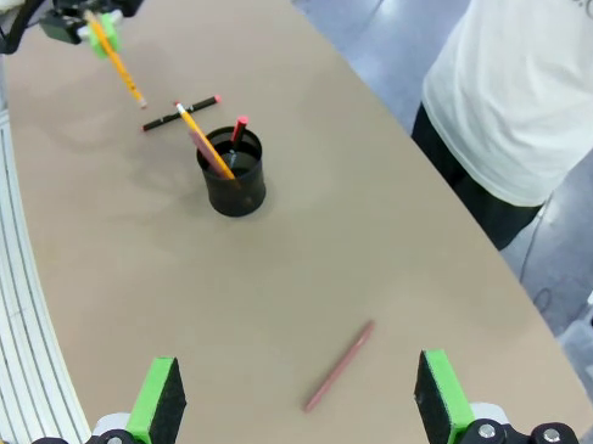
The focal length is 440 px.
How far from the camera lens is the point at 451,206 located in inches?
24.55

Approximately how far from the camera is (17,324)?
0.657m

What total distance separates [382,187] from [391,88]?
153.6cm

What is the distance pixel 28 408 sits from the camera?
23.33 inches

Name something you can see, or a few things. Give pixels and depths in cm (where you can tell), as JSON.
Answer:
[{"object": "red-tipped pen", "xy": [238, 129], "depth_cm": 55.1}, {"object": "brown table", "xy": [122, 267], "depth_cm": 57.2}, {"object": "pen holder", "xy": [240, 173]}]

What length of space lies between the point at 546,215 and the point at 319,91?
145.1cm

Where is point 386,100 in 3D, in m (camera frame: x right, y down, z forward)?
(0.419, -0.569, 1.980)

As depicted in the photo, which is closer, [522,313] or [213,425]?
[213,425]

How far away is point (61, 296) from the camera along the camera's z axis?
55.0 centimetres

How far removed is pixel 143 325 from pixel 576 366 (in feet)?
5.079

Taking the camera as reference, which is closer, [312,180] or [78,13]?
[78,13]

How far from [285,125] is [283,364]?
1.197 ft

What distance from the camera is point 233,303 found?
553 millimetres

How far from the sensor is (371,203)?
62.3 cm

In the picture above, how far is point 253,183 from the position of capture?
0.560 m

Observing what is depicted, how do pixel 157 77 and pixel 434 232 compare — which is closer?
pixel 434 232

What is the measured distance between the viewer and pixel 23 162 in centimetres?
65.2

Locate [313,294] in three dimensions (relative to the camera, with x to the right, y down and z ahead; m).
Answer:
(0.022, 0.093, 0.561)
